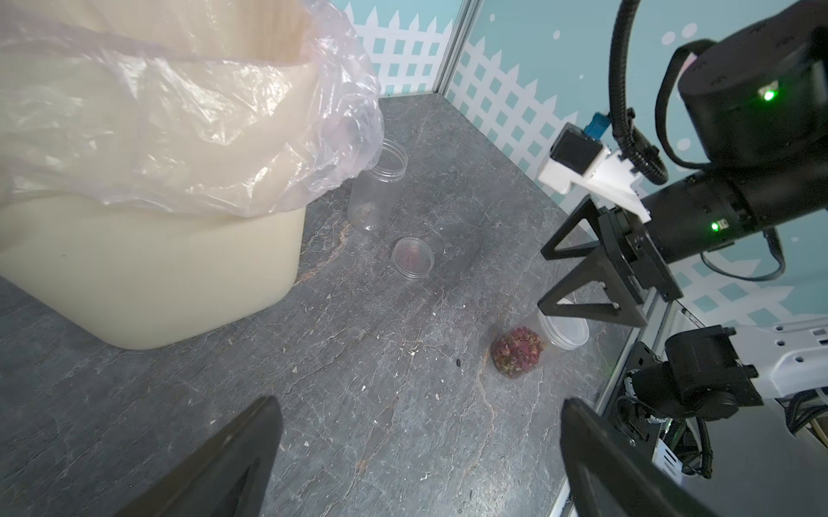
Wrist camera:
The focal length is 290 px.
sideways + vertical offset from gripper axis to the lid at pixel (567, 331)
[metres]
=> right: 0.161 m; down: 0.125 m
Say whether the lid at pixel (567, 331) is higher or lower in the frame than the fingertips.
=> higher
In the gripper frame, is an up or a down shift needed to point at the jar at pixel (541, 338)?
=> down
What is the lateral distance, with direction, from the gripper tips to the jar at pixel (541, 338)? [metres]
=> right: 0.138 m
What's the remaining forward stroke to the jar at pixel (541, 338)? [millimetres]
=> approx. 185 mm
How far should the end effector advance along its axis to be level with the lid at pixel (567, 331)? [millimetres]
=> approx. 179 mm
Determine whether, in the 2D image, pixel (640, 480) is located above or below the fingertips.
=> below
